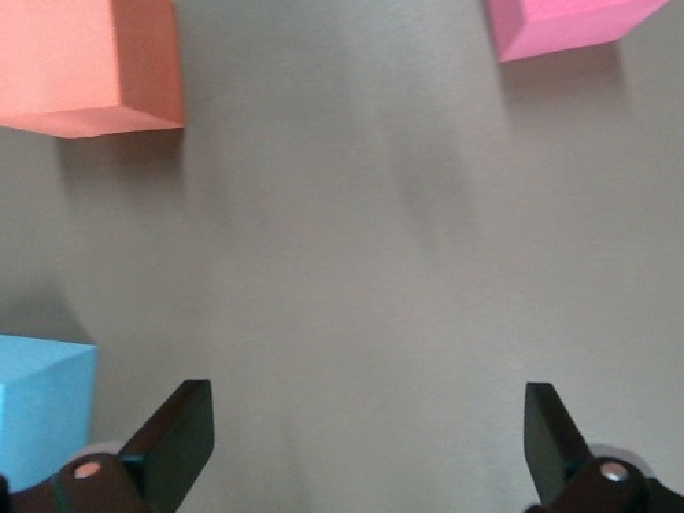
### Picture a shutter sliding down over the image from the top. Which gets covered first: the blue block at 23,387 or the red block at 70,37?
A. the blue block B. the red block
B

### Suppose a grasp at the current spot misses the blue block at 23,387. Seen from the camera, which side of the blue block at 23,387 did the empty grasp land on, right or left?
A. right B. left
A

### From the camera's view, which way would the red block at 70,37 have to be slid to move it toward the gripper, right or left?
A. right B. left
A

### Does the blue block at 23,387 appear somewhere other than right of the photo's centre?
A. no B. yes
B

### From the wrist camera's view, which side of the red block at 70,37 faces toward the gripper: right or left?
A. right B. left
A

